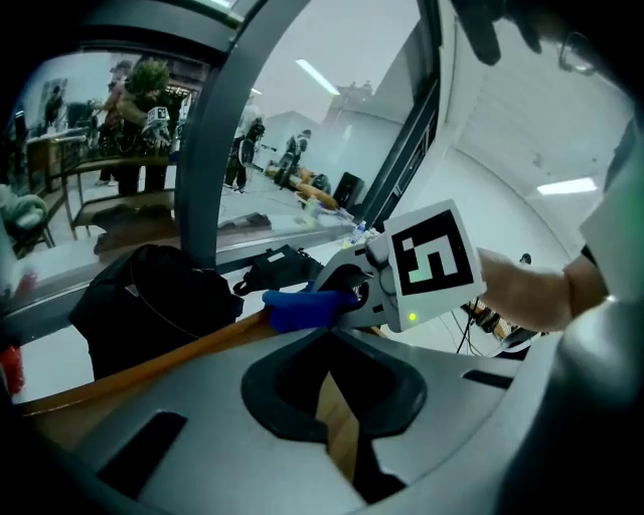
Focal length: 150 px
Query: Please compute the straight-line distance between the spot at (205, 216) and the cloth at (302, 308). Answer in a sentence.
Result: I'd say 34 cm.
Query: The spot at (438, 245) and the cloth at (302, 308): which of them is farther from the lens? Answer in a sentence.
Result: The cloth at (302, 308) is the farther one.
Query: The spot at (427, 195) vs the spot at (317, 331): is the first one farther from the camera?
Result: yes
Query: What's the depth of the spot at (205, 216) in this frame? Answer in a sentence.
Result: It's 30 cm away.
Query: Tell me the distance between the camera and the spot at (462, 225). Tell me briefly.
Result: About 8 cm from the camera.
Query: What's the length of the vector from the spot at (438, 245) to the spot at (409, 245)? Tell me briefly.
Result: Approximately 2 cm.
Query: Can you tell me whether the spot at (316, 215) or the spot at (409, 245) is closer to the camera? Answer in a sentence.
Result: It looks like the spot at (409, 245) is nearer.
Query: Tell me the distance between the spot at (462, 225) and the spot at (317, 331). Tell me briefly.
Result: Around 12 cm, point to point.
